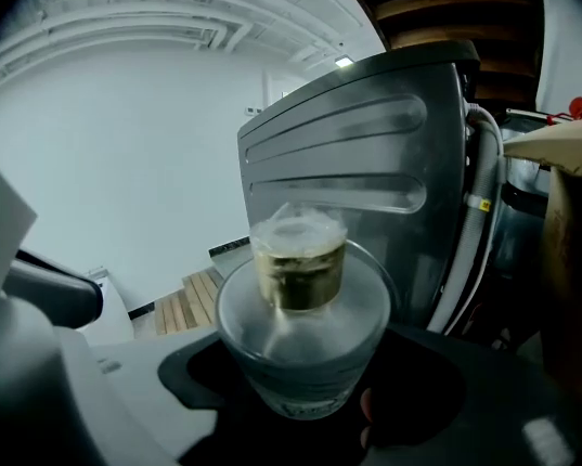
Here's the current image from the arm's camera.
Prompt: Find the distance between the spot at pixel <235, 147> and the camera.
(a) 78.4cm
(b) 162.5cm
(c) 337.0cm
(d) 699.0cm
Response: (b)

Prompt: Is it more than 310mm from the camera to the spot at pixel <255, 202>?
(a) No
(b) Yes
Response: (b)

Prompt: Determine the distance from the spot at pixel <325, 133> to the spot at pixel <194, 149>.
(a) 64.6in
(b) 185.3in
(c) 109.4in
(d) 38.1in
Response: (a)

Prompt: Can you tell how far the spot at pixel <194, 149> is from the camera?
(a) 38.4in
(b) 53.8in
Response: (b)

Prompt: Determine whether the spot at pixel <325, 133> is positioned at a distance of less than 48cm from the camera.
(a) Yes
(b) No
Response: (a)

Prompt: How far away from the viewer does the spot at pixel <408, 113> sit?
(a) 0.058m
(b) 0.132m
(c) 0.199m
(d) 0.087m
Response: (b)

